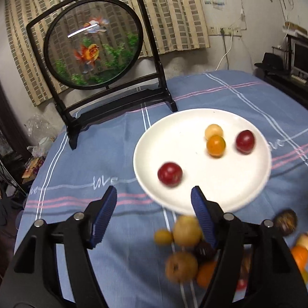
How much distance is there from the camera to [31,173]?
32.85 inches

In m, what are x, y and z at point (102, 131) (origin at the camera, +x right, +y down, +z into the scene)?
(-0.159, -0.070, 0.422)

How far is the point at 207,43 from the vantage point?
71.1cm

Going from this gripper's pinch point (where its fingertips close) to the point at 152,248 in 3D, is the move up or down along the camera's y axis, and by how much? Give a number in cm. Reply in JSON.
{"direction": "down", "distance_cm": 10.3}

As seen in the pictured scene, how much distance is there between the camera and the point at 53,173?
1.079ft

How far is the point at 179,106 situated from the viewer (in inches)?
16.70

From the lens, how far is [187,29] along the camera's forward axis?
0.65m

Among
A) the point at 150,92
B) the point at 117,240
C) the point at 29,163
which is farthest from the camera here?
the point at 29,163

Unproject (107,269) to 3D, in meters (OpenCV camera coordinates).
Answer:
(-0.068, 0.172, 0.157)

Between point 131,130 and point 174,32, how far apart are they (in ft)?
2.50

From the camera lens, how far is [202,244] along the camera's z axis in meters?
0.15

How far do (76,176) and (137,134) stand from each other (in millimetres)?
187

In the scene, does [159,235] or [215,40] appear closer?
[159,235]

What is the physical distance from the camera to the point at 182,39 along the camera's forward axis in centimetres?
67.9

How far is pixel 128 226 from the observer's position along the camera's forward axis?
206 millimetres

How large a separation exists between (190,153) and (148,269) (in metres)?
0.22

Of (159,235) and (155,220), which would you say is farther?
(155,220)

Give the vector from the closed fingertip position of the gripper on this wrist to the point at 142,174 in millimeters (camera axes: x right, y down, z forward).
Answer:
(-18, 3, 111)

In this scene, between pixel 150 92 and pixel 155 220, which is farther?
pixel 150 92

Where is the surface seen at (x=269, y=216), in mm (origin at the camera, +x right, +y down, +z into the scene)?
(175, 97, 153)

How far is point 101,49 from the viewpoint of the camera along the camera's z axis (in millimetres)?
312

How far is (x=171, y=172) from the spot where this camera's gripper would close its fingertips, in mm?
89

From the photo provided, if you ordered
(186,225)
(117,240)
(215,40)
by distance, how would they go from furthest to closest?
(215,40), (117,240), (186,225)

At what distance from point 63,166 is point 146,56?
0.90m

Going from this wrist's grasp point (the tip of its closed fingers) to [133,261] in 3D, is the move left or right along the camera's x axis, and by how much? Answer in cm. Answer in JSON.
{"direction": "left", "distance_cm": 2.7}

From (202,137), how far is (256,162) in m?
0.13

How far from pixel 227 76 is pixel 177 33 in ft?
1.55
